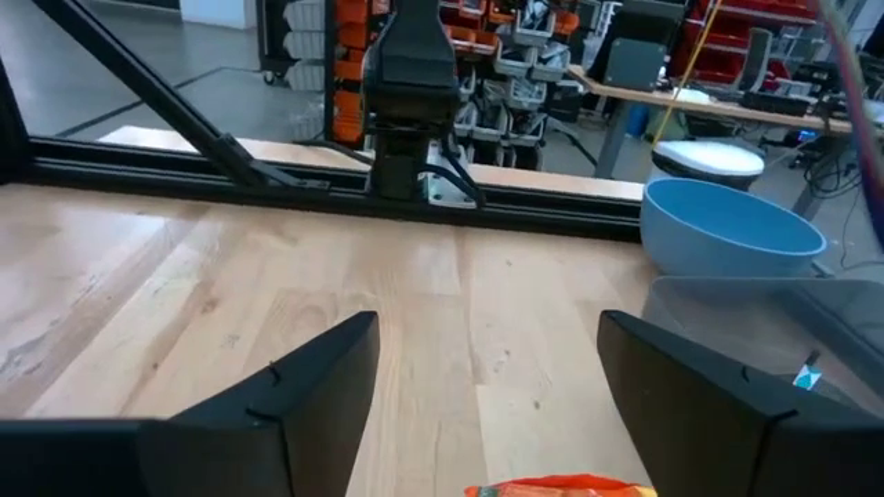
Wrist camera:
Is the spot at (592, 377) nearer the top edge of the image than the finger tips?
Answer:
No.
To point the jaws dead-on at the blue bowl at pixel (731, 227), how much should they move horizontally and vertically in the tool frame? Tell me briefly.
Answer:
Move 27.2 centimeters right and 7.6 centimeters down.
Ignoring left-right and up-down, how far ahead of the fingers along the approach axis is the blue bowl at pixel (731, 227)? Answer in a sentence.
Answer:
The axial distance from the jaws to the blue bowl at pixel (731, 227) is 32.0 centimeters.
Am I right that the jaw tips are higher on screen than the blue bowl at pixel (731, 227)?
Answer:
No.
